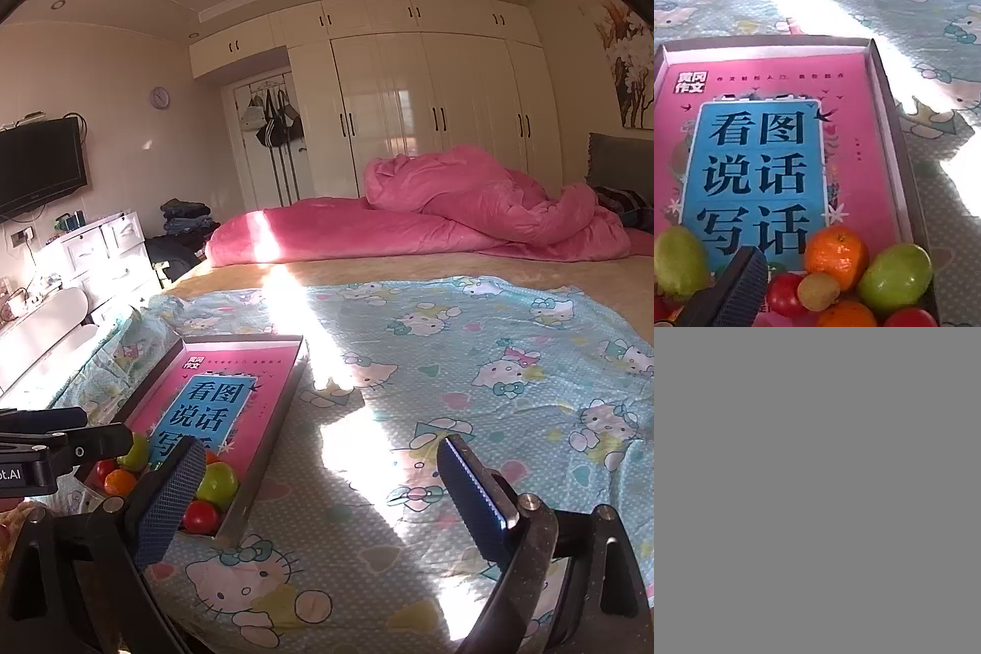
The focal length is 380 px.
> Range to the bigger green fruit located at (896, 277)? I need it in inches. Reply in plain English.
The camera sees the bigger green fruit located at (896, 277) at a depth of 8 inches.
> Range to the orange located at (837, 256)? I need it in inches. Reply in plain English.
The camera sees the orange located at (837, 256) at a depth of 9 inches.
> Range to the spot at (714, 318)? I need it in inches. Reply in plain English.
The camera sees the spot at (714, 318) at a depth of 3 inches.
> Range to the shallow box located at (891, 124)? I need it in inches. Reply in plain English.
The camera sees the shallow box located at (891, 124) at a depth of 12 inches.
